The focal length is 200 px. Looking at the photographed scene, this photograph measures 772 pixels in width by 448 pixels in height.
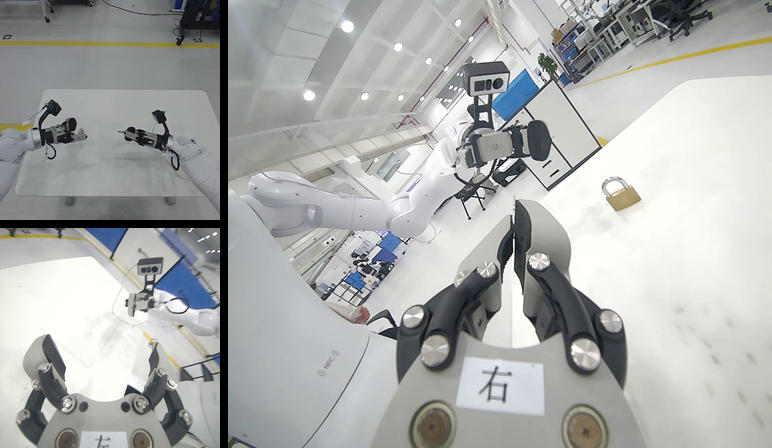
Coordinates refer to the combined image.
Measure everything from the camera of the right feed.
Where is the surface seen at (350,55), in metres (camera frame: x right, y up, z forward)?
(-2.437, 2.581, 3.180)

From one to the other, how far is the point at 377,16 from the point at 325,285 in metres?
5.149

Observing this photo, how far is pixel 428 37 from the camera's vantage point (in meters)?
4.255

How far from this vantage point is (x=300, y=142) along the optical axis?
362.8 centimetres

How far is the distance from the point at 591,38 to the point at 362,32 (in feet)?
15.099

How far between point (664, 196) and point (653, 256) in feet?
0.346

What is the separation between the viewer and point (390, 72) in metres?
4.220

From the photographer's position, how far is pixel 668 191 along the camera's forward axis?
29.4 centimetres

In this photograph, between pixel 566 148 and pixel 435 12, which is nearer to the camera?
pixel 566 148

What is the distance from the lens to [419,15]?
11.889ft

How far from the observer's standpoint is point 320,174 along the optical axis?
13.202ft

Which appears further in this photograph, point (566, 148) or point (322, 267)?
point (322, 267)

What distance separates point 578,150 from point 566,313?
246.0 cm

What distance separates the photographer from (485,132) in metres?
0.343

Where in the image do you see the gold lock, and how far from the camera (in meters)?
(619, 193), 0.332 meters

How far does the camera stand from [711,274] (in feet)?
0.616

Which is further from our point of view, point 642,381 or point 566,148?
point 566,148

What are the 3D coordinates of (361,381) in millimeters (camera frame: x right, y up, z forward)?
(-208, -260, 286)

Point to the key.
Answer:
(515, 198)
